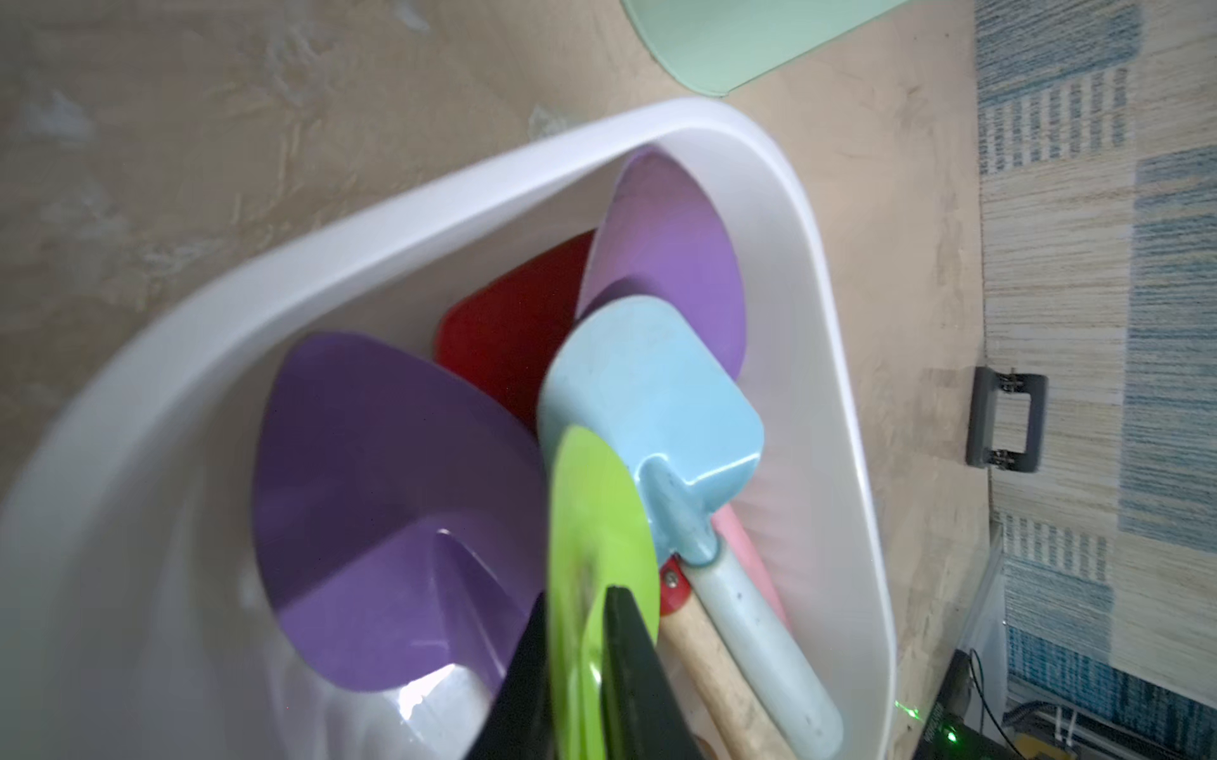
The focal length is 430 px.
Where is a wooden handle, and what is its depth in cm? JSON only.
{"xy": [737, 714], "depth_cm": 14.2}
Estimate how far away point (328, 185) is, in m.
0.10
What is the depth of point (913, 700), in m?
0.40
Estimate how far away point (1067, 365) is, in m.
0.49
